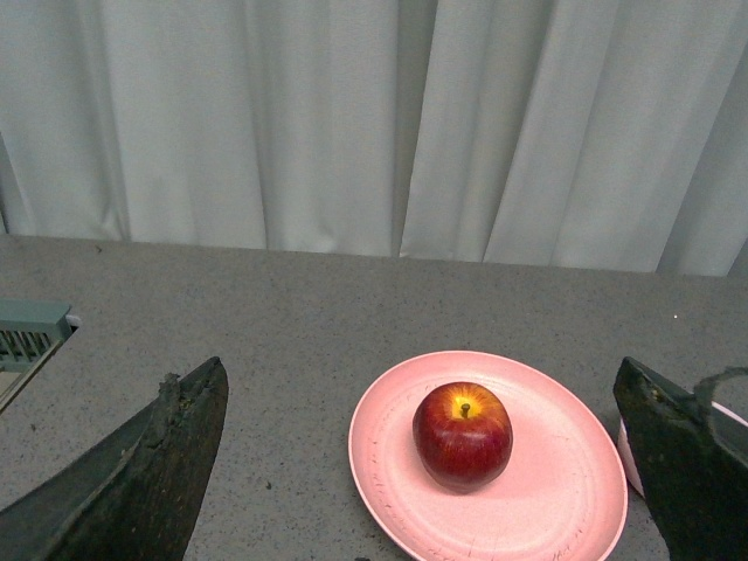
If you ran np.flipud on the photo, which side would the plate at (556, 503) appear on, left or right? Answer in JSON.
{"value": "right"}
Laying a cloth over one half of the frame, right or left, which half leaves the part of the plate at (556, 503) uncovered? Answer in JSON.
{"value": "left"}
